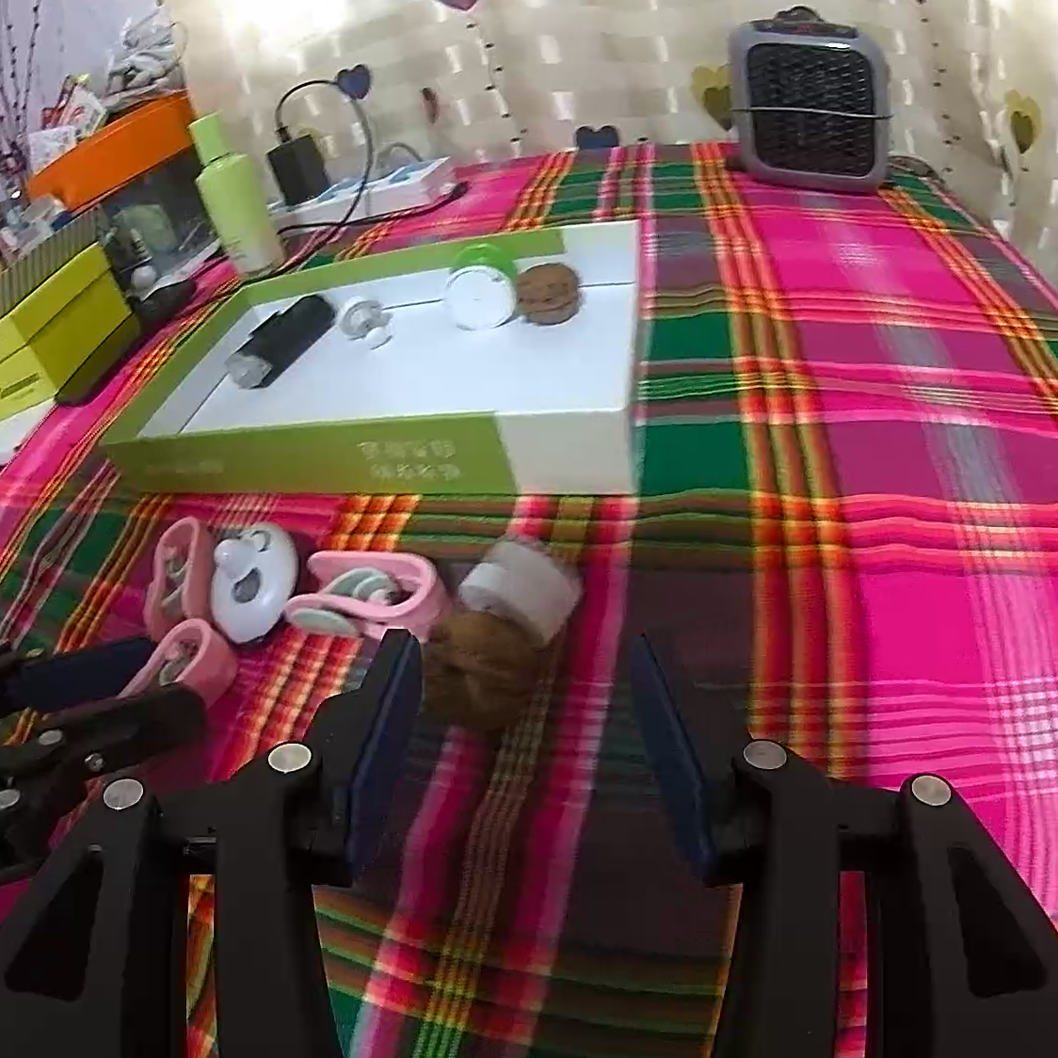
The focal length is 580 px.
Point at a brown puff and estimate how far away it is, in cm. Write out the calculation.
Position in the image: (485, 668)
Edge pixels: (466, 727), (497, 615)
Apparent span = √((497 - 466)² + (727 - 615)²) = 116 px
Actual span ≈ 2.8 cm
Depth = focal length × actual span / apparent span = 580 × 2.8 / 116 = 14.0 cm
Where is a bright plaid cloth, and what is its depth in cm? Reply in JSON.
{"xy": [913, 524], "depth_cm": 14.7}
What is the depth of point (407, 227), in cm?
41.7
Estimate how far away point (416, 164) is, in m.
0.49
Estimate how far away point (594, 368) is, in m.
0.23
